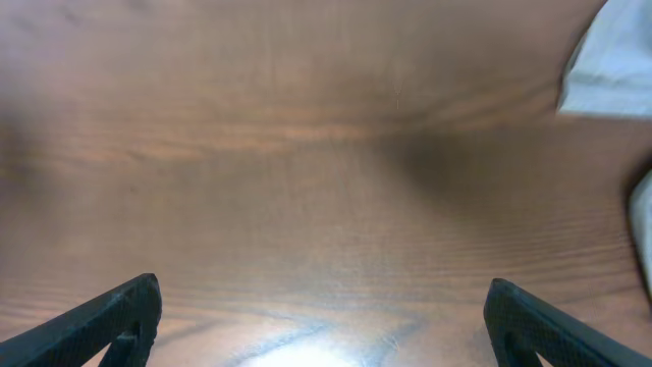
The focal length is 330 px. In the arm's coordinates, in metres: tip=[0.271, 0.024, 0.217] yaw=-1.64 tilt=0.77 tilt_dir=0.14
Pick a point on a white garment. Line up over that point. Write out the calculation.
White garment: pixel (607, 81)
Going straight down, the gripper lands at: (372, 295)
Gap right in the picture ≈ 0.223 m
Gap up in the picture ≈ 0.187 m
Picture right, in the arm's axes = (cos(yaw), sin(yaw)) = (cos(-1.64), sin(-1.64)) = (-0.069, -0.998)
Picture up, in the arm's axes = (-sin(yaw), cos(yaw)) = (0.998, -0.069)
Move = gap right × picture right + gap up × picture up = 0.223 × (-0.069, -0.998) + 0.187 × (0.998, -0.069) = (0.171, -0.235) m
Target = tip + move = (0.271, 0.024) + (0.171, -0.235) = (0.442, -0.211) m
Distance to move = √(0.171² + (-0.235)²) = 0.291 m
Lined up already (within 0.02 m)? 0.291 ≥ 0.02, so no
